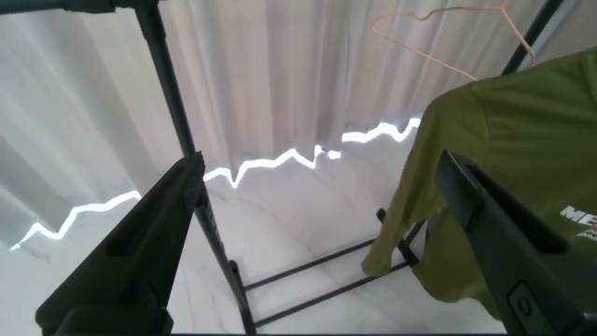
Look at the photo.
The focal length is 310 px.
Question: Depth to point [399, 299], please. (Unit: feet)
Answer: 4

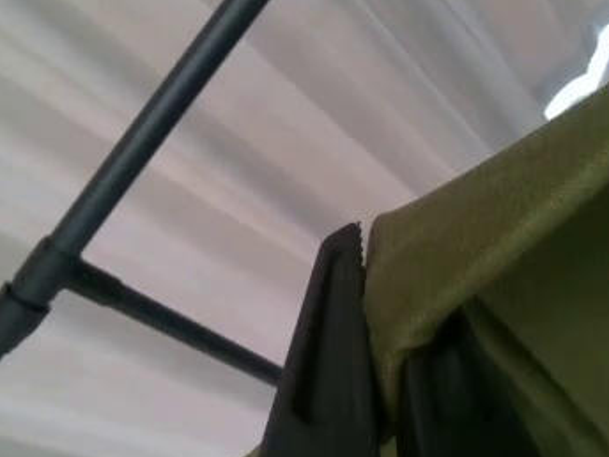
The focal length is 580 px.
Question: Depth to point [257, 174], please. (Unit: feet)
Answer: 4

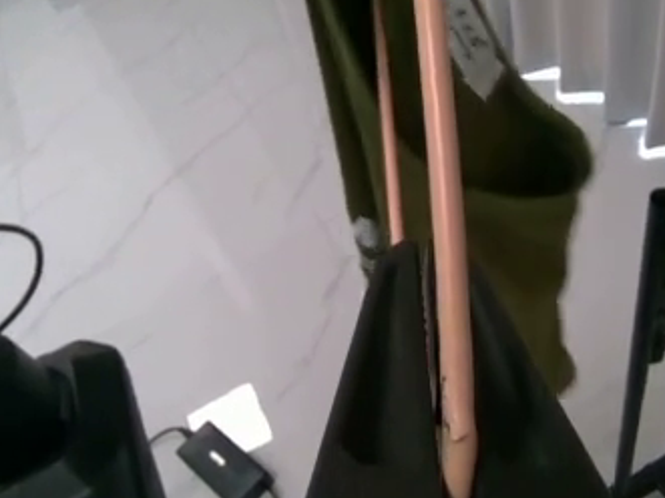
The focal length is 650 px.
Question: Depth to point [298, 324], please. (Unit: feet)
Answer: 5

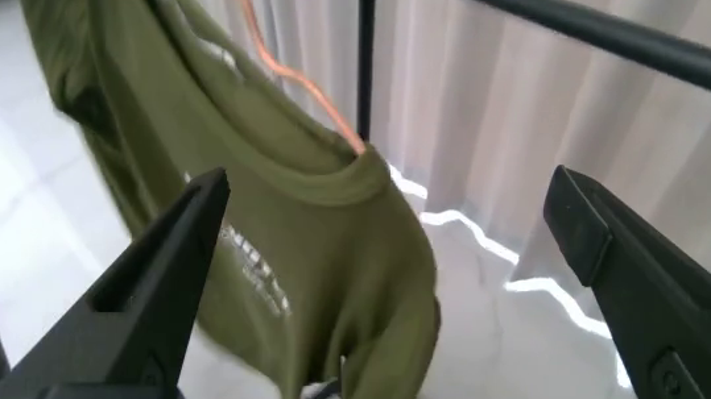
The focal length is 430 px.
Question: Depth to point [65, 273], please. (Unit: feet)
Answer: 5

